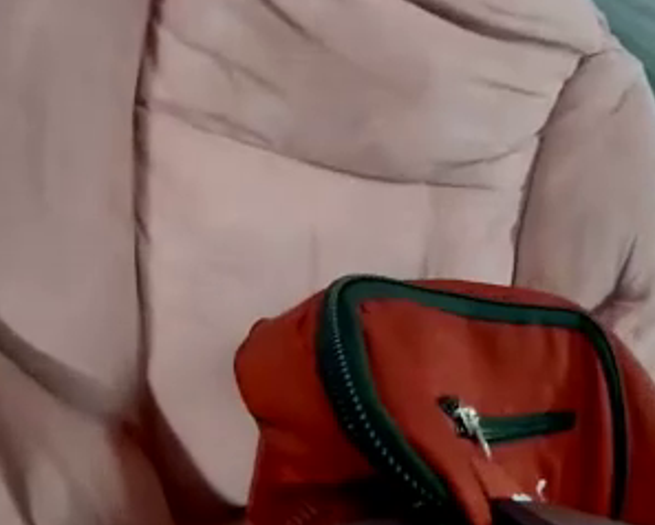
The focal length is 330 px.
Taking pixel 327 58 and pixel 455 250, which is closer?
pixel 327 58

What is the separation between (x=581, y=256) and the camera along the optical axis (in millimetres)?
270

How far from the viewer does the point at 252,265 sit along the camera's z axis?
0.825 ft

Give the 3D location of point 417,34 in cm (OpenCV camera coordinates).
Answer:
(4.7, -15.8, 21.1)

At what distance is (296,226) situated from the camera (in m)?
0.266

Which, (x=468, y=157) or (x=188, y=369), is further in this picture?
(x=468, y=157)

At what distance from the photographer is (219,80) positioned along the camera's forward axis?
0.714 ft

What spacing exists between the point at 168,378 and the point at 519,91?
0.342 metres

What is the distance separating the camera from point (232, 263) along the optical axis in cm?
24.6

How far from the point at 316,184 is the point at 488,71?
15.7 cm

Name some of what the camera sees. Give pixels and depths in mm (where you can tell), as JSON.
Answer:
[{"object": "seat", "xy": [208, 100], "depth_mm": 222}, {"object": "backpack", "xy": [477, 411]}]

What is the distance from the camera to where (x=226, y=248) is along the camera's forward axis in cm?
24.4

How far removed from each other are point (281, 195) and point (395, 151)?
9.2 centimetres

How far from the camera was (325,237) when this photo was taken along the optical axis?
0.276m

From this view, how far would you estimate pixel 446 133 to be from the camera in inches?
10.03

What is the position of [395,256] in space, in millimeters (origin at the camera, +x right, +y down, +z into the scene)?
(58, -6, 294)

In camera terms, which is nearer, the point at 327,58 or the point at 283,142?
the point at 327,58

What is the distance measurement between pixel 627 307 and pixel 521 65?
25.7cm
